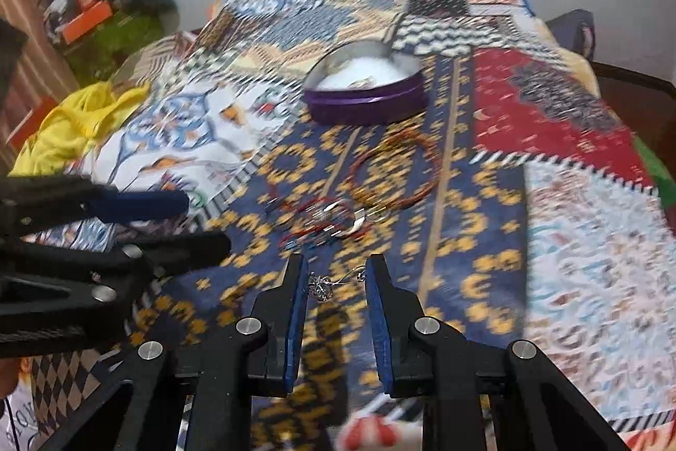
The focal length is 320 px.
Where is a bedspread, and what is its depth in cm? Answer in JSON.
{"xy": [542, 235], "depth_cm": 14.0}
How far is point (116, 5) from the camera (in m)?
1.17
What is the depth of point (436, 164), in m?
0.20
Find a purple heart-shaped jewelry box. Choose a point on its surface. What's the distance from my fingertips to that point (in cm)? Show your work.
Where the fingertips would meet: at (334, 274), depth ≈ 12.9 cm
Purple heart-shaped jewelry box: at (389, 103), depth ≈ 23.3 cm
Ahead = object depth - fingertip depth = 23.3 - 12.9 = 10.4 cm
Right of the fingertips ≈ 4.2 cm
Down from the fingertips ≈ -9.8 cm
Distance = √(ahead² + right² + down²) = √(10.4² + 4.2² + (-9.8)²) = 14.9 cm
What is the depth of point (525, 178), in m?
0.17
